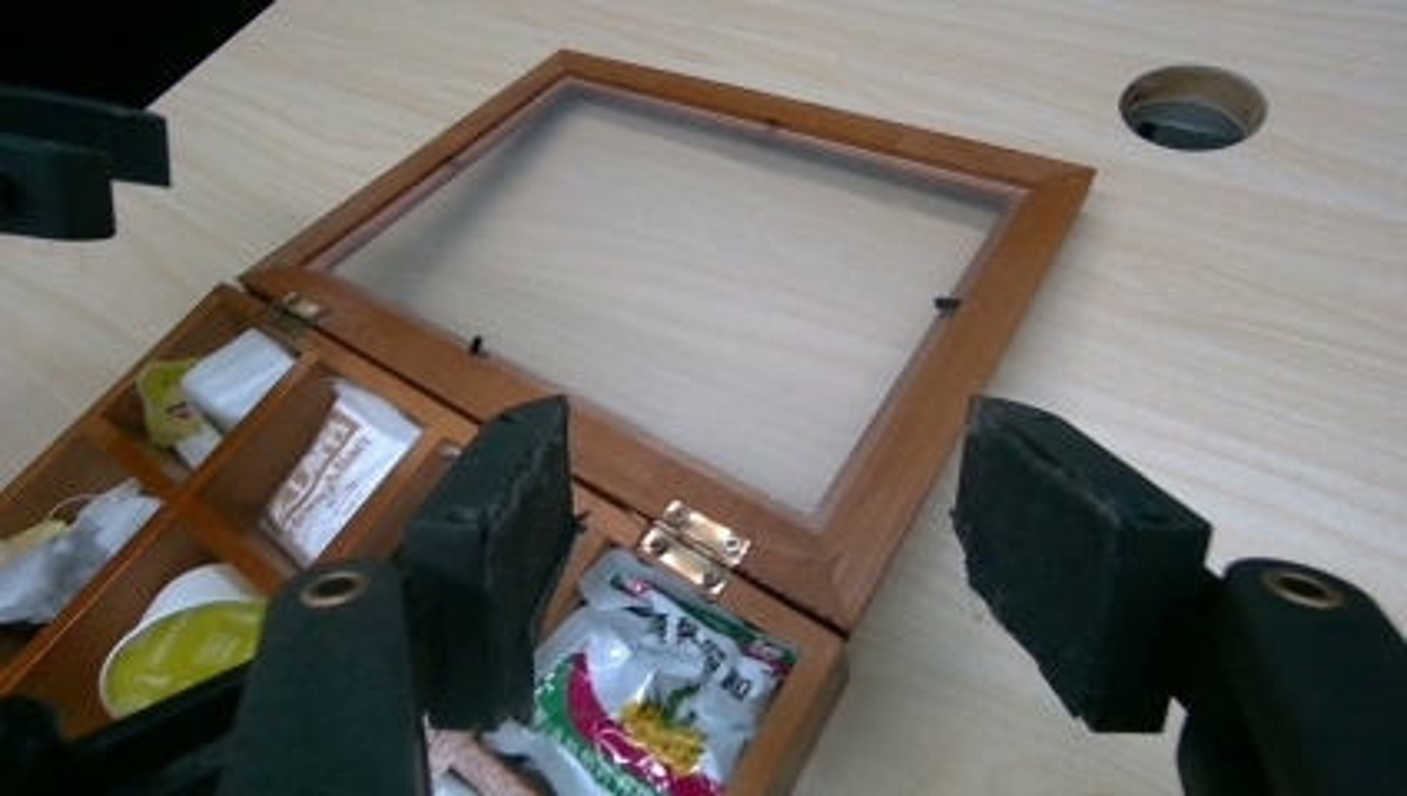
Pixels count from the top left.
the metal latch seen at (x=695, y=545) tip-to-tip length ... 2.2 centimetres
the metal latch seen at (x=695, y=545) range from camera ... 17.8 centimetres
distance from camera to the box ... 29.2 centimetres
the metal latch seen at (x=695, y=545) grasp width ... 1.5 centimetres
